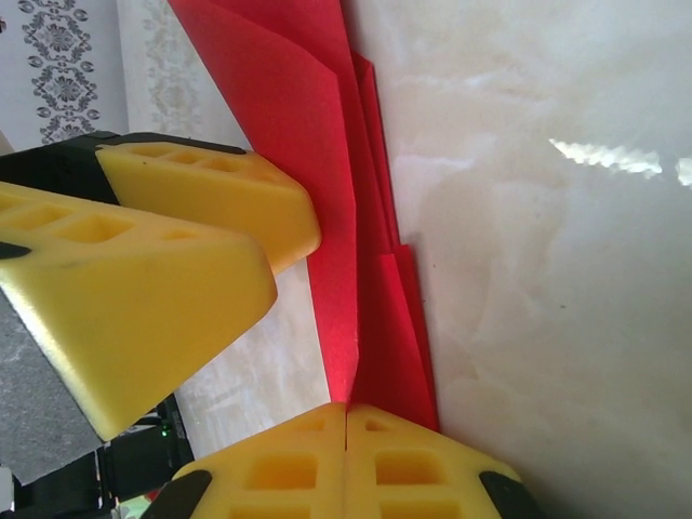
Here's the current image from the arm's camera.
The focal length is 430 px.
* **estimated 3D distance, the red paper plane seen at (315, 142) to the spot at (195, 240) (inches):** 1.5
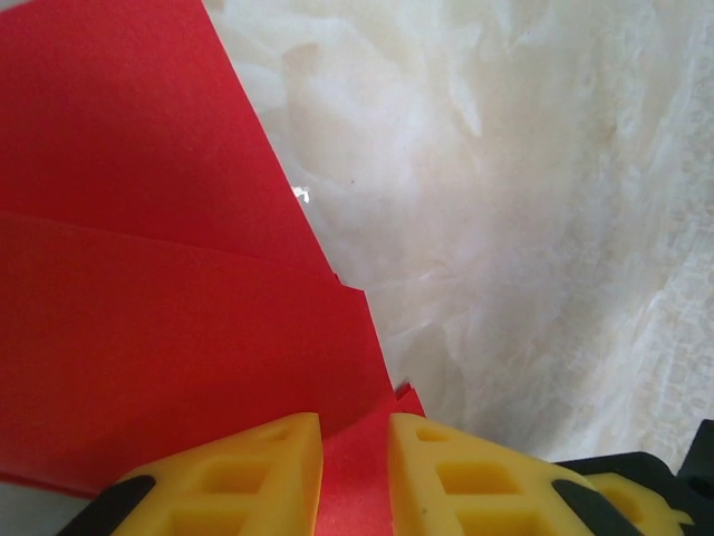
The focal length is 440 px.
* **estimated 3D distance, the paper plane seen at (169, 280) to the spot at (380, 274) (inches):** 1.8
